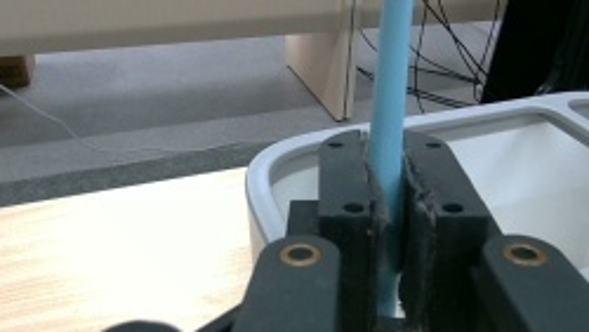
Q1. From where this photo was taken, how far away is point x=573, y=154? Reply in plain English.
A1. Depth: 16.6 cm.

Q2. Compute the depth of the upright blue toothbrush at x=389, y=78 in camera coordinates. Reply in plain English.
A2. Close to 8.9 cm.

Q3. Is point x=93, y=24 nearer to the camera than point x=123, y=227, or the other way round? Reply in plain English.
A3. Point x=123, y=227 is closer to the camera.

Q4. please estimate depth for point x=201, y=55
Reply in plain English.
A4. Its depth is about 224.4 cm.

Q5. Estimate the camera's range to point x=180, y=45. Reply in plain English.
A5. Depth: 232.5 cm.

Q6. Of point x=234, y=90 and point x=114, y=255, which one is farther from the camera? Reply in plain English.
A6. It's point x=234, y=90.

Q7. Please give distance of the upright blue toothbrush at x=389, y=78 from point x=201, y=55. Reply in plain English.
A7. Just about 224.4 cm.

